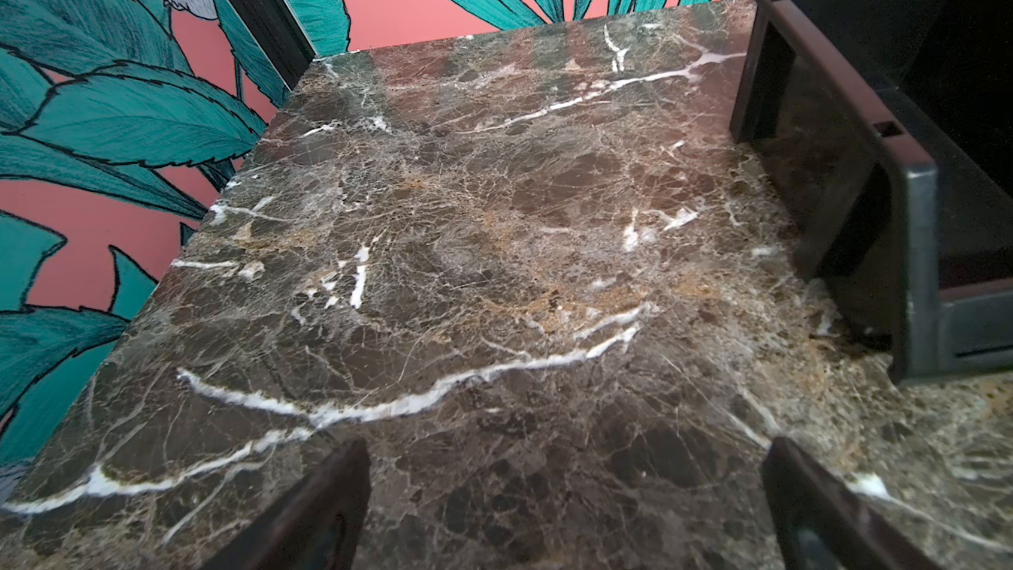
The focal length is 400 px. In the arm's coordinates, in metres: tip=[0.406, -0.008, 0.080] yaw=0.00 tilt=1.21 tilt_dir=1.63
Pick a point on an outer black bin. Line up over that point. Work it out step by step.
Outer black bin: at (943, 105)
Where the gripper would land: (586, 515)
Error right in the image: about 0.208 m
Error up in the image: about 0.169 m
Image right, in the arm's axes = (cos(yaw), sin(yaw)) = (cos(0.00), sin(0.00)) = (1.000, 0.000)
Image up, in the arm's axes = (-sin(yaw), cos(yaw)) = (0.000, 1.000)
Move = error right * image right + error up * image up = 0.208 * (1.000, 0.000) + 0.169 * (0.000, 1.000) = (0.208, 0.169) m
Target = tip + move = (0.406, -0.008) + (0.208, 0.169) = (0.614, 0.161) m
Distance to move = sqrt(0.208^2 + 0.169^2) = 0.268 m
Already lined up (within 0.02 m)? 0.268 >= 0.02, so no
